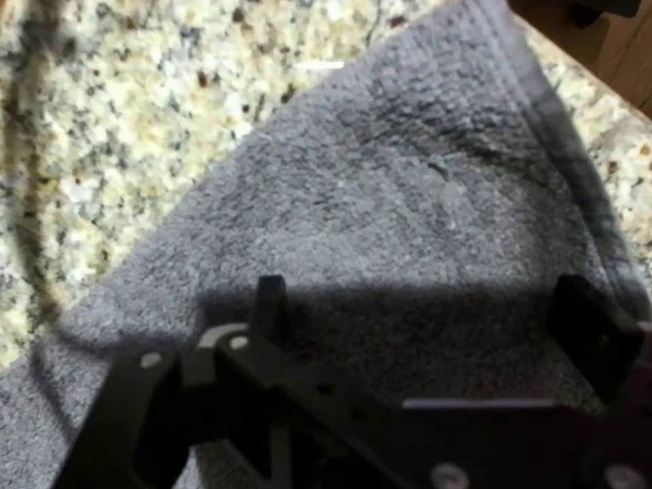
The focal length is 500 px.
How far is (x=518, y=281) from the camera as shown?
157 millimetres

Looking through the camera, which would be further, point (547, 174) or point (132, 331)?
point (132, 331)

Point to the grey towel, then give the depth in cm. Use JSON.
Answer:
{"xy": [380, 197], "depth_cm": 15.6}

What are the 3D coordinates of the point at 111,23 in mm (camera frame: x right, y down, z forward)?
(-69, -71, 160)

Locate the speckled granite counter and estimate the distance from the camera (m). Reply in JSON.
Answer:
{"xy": [128, 136], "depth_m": 0.166}

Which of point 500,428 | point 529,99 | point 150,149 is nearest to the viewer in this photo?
point 500,428

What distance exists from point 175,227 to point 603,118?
14.1 centimetres

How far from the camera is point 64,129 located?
0.548 feet

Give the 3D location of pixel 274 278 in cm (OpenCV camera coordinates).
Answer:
(-1.6, 1.0, 15.0)

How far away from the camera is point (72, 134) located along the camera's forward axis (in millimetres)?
167

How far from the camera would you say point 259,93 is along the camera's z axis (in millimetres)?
159

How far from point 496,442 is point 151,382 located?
0.07 meters

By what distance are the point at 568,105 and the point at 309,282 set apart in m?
0.10

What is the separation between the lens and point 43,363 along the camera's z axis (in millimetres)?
181

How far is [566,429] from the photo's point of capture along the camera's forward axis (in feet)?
0.29

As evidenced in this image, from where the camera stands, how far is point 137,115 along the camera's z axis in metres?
0.16

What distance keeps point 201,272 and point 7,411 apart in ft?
0.32

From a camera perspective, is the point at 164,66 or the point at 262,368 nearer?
the point at 262,368

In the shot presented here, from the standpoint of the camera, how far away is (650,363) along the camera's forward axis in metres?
0.10
